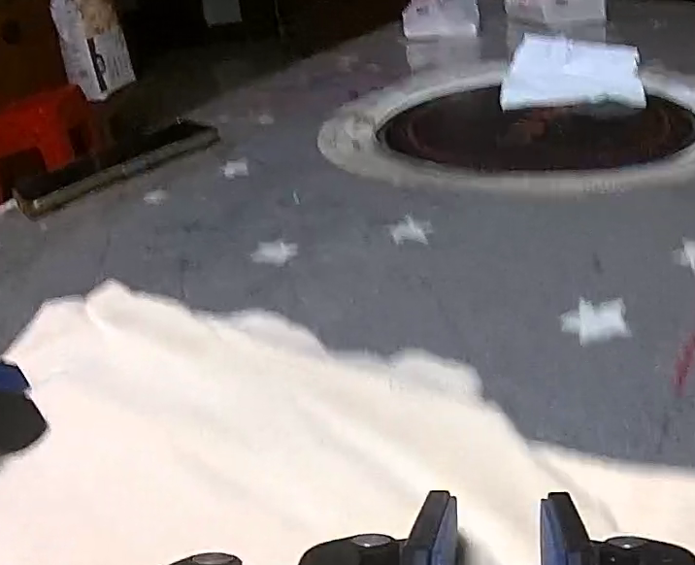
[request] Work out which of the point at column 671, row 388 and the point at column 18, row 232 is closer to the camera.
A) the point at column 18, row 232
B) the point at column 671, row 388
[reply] B
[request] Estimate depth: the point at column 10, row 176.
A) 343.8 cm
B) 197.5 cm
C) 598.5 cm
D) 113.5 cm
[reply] B
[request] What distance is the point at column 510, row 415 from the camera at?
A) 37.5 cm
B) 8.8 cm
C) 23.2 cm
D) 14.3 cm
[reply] C
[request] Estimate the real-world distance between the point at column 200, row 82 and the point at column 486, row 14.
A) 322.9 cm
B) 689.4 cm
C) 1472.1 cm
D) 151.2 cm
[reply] A
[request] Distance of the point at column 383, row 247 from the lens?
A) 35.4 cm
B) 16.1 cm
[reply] A
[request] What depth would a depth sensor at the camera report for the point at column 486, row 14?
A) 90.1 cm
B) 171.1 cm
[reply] A
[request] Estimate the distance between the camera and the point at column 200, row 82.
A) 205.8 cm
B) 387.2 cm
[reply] B
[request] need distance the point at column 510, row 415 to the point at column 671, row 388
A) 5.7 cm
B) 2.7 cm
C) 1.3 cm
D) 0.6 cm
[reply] A
